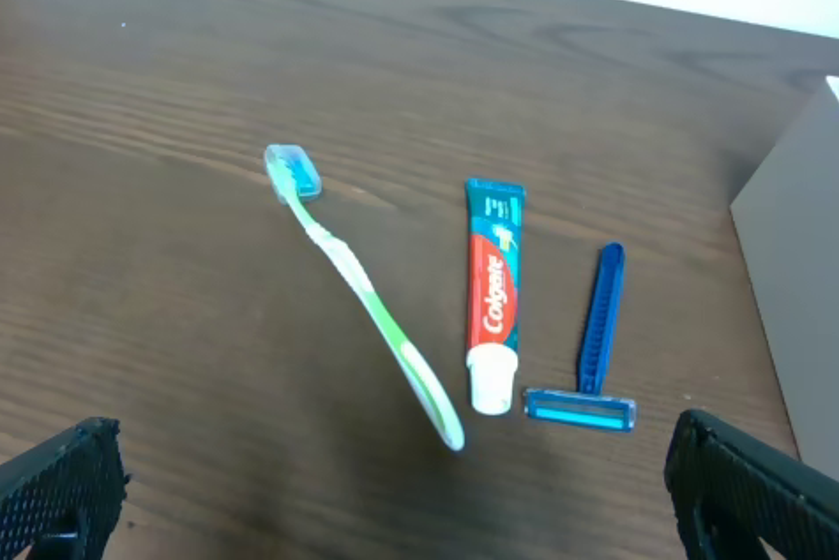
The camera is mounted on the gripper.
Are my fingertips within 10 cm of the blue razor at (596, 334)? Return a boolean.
false
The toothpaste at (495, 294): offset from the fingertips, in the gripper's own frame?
5.1 cm to the right, 6.4 cm down, 15.5 cm forward
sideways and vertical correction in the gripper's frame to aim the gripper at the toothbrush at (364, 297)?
0.9 cm to the left, 7.1 cm down
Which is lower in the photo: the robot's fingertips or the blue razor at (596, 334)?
the robot's fingertips
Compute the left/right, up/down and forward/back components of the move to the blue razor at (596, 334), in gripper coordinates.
10.0 cm to the right, 8.5 cm down, 15.3 cm forward
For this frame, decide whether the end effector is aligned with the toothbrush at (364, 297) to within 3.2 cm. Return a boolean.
false
